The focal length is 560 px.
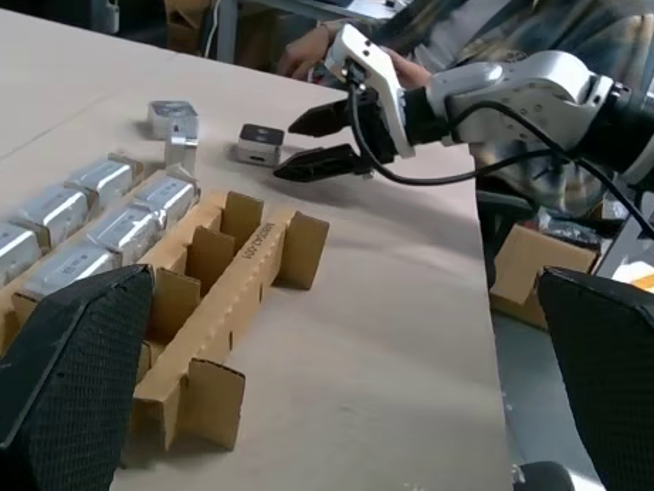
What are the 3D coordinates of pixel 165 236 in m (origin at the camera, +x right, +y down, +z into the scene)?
(-0.095, -0.006, 0.327)

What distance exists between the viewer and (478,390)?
0.327m

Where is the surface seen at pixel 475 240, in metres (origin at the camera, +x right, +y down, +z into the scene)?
(0.122, -0.004, 0.473)

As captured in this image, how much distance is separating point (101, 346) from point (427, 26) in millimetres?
1061

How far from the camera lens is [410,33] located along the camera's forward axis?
1046mm

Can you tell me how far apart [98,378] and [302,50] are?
3.321ft

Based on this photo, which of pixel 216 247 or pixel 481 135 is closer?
pixel 216 247

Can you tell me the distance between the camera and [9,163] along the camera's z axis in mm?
430

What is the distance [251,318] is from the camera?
335 mm

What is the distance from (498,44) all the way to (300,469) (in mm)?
861

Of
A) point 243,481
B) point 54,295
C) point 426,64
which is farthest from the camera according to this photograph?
point 426,64

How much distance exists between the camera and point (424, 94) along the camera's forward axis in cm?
44.8

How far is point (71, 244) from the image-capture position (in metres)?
0.285

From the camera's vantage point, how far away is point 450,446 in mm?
289

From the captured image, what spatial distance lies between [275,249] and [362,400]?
0.103 meters

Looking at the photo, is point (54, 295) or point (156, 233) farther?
point (156, 233)

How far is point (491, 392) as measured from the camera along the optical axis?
32.7 cm

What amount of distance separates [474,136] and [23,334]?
41.9cm

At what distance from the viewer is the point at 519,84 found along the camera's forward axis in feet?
1.338

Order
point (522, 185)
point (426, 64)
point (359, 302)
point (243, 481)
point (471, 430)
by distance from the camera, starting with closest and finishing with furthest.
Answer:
point (243, 481)
point (471, 430)
point (359, 302)
point (522, 185)
point (426, 64)

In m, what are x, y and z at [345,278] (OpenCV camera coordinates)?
(0.013, 0.023, 0.395)

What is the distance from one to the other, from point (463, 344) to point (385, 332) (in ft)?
0.165

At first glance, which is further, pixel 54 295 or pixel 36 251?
pixel 36 251
